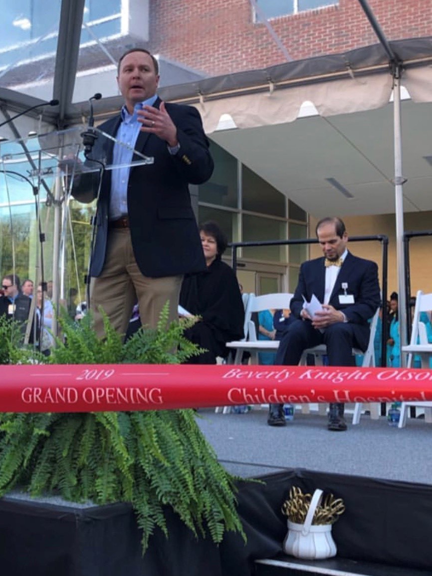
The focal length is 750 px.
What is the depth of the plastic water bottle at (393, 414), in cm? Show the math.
Opposite edges: (396, 402), (393, 426)
True span: about 14.4 cm
Apparent span = sqrt((396 - 393)^2 + (426 - 402)^2) = 24 px
Depth = focal length * true span / apparent span = 750 * 14.4 / 24 = 450.0 cm
